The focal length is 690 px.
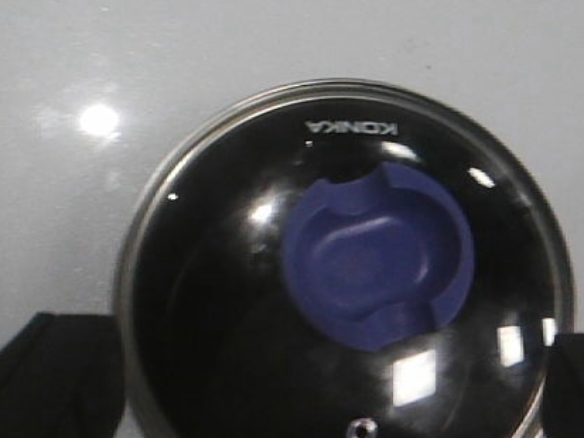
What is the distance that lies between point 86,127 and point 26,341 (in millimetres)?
286

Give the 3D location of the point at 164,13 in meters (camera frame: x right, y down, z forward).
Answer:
(-0.071, -0.115, 0.393)

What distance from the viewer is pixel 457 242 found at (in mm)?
216

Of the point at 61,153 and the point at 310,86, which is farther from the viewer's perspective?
the point at 61,153

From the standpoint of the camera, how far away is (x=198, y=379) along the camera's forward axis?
0.24m

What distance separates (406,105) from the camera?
28.4 cm

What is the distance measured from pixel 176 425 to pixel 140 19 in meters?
0.24

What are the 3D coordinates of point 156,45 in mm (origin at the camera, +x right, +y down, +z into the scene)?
(-74, -95, 386)

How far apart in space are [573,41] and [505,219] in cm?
18.2

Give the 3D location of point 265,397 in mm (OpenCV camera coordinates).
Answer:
(-9, 61, 241)

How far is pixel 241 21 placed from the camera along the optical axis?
394 millimetres

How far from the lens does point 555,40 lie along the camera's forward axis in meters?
0.41

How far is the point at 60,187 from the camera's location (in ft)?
1.17

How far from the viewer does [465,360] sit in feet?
0.82

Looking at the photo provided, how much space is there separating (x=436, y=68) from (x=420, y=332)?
22.5 centimetres

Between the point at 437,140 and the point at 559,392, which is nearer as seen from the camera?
the point at 559,392

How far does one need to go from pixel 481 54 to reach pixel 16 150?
0.852 ft

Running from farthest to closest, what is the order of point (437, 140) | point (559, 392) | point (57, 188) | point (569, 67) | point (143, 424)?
point (569, 67) → point (57, 188) → point (437, 140) → point (143, 424) → point (559, 392)

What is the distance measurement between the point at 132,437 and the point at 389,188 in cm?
17.9

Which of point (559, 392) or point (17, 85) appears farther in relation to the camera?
point (17, 85)

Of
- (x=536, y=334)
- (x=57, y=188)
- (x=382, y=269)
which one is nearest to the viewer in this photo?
(x=382, y=269)

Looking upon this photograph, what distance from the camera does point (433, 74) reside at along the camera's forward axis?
1.289ft

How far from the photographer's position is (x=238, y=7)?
1.304 feet
